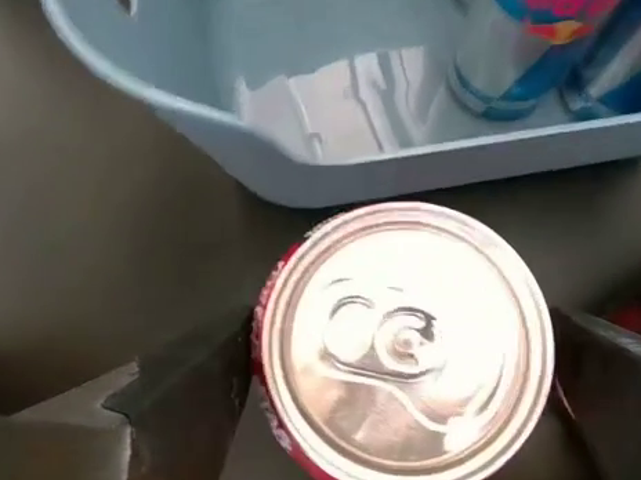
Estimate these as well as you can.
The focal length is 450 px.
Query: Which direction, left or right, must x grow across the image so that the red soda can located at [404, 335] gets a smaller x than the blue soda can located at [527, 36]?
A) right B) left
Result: A) right
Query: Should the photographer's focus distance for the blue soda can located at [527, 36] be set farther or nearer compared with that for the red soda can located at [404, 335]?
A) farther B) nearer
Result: A) farther
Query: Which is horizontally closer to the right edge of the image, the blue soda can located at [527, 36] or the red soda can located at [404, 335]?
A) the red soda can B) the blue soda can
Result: B) the blue soda can
